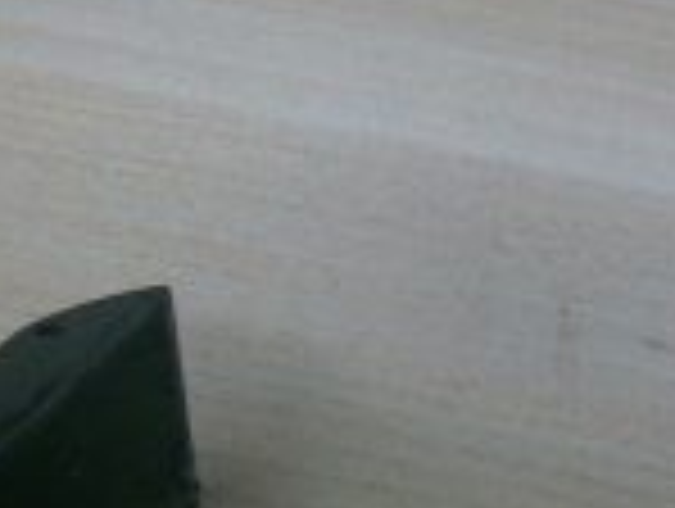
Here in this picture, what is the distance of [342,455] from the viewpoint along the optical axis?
0.344ft

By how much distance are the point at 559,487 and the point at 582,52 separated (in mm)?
55

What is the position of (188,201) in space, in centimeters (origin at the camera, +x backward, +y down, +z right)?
(-12.3, -0.6, -1.7)

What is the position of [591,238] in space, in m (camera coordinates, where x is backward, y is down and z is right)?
(-0.110, -0.002, 0.029)

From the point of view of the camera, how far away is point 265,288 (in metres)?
0.12

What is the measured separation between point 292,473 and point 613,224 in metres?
0.04

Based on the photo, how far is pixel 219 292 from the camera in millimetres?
116

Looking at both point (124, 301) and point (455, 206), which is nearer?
point (124, 301)

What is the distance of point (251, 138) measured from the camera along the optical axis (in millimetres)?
125

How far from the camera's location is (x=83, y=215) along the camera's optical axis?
124 mm

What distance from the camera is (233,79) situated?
129 millimetres

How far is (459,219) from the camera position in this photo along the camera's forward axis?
115 millimetres

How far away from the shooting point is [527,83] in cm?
12.1

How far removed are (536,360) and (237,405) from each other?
32 millimetres

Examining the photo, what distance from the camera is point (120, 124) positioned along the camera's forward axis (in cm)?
12.9

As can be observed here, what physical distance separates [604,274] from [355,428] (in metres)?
0.03

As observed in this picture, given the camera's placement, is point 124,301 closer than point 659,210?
Yes

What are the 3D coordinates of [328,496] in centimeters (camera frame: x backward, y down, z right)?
(-10.3, 2.5, 0.0)

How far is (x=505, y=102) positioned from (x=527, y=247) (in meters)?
0.02

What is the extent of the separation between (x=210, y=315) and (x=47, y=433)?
0.04 meters
